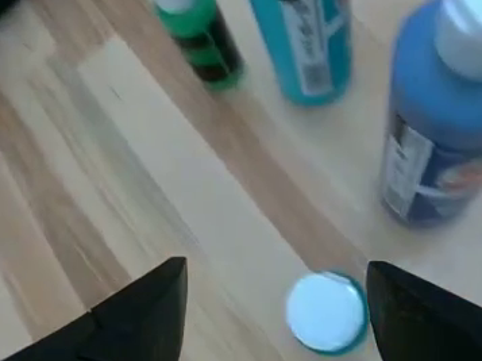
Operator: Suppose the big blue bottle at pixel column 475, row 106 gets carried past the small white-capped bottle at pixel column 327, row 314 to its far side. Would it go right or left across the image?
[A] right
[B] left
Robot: [B]
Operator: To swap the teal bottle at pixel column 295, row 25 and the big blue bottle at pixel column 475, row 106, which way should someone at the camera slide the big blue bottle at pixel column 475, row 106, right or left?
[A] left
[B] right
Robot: [A]
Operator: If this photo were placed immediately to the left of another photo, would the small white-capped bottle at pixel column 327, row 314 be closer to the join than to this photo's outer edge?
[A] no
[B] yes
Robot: [B]
